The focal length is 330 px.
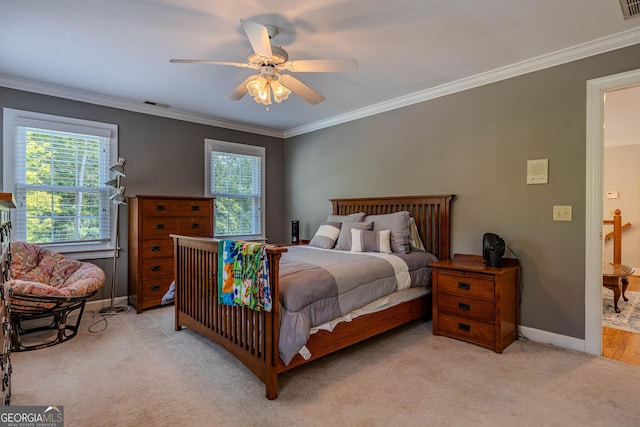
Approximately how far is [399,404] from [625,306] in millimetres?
3579

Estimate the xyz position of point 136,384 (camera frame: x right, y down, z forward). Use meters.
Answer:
(-1.18, 1.10, 2.14)

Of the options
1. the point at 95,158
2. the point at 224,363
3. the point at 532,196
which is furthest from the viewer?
the point at 95,158

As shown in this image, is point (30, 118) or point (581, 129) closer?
point (581, 129)

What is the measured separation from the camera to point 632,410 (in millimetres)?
1890

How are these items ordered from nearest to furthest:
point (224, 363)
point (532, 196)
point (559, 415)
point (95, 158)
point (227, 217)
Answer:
point (559, 415), point (224, 363), point (532, 196), point (95, 158), point (227, 217)

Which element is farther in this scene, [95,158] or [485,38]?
[95,158]

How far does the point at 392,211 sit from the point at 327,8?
2.39 meters

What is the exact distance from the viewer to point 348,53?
2.75 meters

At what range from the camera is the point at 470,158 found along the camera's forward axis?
3326 millimetres

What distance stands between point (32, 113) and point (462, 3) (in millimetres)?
4061

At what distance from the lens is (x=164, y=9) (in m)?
2.13

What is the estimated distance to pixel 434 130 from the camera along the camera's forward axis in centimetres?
361

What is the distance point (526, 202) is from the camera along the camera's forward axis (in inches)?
116

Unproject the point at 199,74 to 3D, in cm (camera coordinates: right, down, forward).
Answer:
(-113, -131, 313)

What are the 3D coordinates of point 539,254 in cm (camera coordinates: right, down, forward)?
(190, 35, 288)

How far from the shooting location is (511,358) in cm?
254

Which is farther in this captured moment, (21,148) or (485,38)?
(21,148)

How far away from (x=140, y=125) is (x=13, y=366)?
2764 millimetres

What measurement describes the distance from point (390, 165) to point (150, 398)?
3.24 meters

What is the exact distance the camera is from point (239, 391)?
6.82 feet

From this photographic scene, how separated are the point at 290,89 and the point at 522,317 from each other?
9.18 ft

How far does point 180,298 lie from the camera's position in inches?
123
